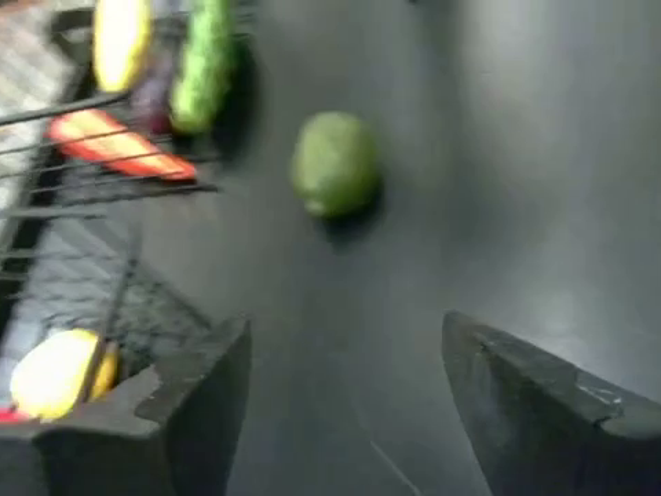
* **pixel <200, 250> z-depth (mm):** 326
* **estimated depth of pixel <635, 93> (mm):** 282
* **pixel <176, 403> observed depth (mm):** 62
* **farthest of pixel <324, 91> and pixel <482, 155>:** pixel <324, 91>
* **pixel <311, 149> camera distance (mm):** 276
